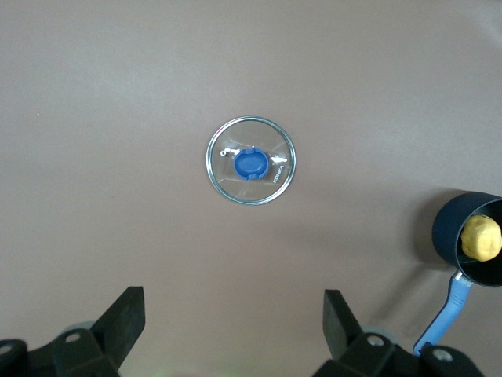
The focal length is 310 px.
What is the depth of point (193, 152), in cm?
59.0
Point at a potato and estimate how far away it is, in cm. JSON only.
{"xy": [479, 238], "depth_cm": 54.9}
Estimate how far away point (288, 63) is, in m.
0.561
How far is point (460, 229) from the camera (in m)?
0.535
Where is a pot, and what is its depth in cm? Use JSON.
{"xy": [456, 238], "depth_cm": 53.9}
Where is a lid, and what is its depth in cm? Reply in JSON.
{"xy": [252, 161], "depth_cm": 53.9}
